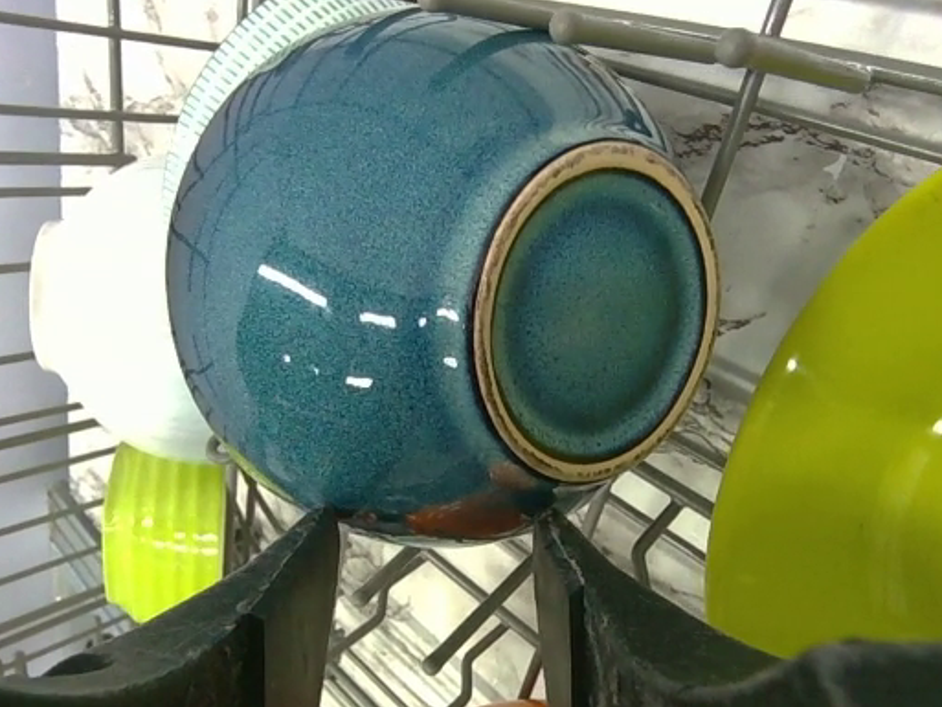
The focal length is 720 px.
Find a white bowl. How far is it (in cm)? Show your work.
Position in the image: (100, 322)
Endpoints: (88, 192), (130, 442)
Span in the image = √((130 − 88)² + (442 − 192)²) = 254 px
True span ≈ 8.6 cm
Distance from the camera = focal length × true span ÷ span in the image = 720 × 8.6 ÷ 254 = 24.4 cm
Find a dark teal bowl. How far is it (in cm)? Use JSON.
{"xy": [441, 267], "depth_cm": 11.2}
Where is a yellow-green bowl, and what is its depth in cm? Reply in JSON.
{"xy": [164, 505], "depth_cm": 29.2}
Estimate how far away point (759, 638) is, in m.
0.17
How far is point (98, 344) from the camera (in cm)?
23.0
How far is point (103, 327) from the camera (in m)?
0.23
